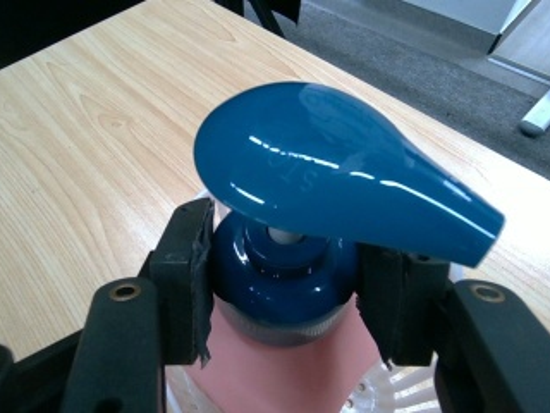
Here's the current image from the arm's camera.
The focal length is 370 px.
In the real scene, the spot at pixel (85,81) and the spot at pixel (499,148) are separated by 46 inches, point to point.
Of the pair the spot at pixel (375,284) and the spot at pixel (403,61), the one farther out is the spot at pixel (403,61).
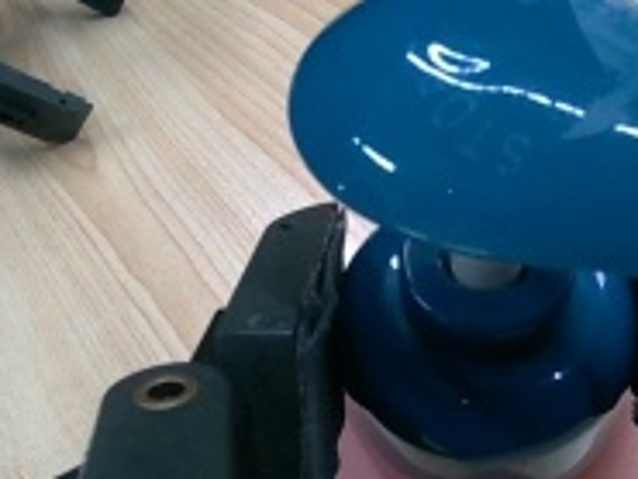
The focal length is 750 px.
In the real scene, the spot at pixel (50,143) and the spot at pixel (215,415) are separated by 11 inches, point to point.
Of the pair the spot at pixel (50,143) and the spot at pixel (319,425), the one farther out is the spot at pixel (50,143).
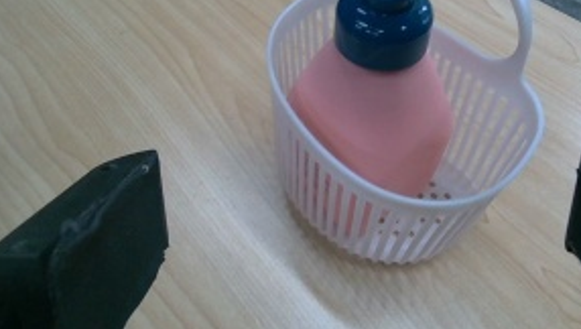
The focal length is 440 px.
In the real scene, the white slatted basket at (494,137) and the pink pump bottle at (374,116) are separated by 3 inches, point to point.
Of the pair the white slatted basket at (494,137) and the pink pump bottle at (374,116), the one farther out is the white slatted basket.
